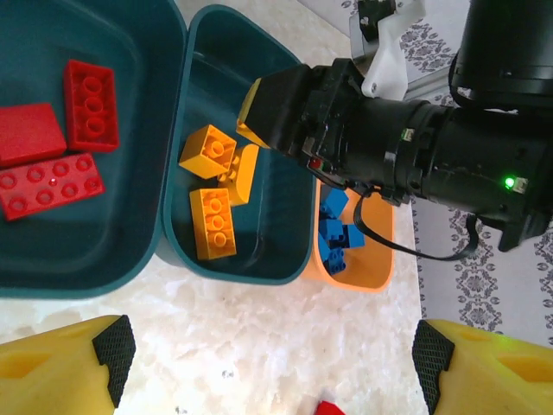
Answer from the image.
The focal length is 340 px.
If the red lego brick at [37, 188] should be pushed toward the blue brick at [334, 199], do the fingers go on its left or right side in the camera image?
Left.
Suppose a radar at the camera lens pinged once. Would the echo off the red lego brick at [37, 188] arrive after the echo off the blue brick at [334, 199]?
No.
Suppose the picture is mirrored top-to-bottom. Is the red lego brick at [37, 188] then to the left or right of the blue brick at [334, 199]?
Left.
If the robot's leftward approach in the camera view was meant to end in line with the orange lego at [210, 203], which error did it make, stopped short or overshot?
Stopped short.
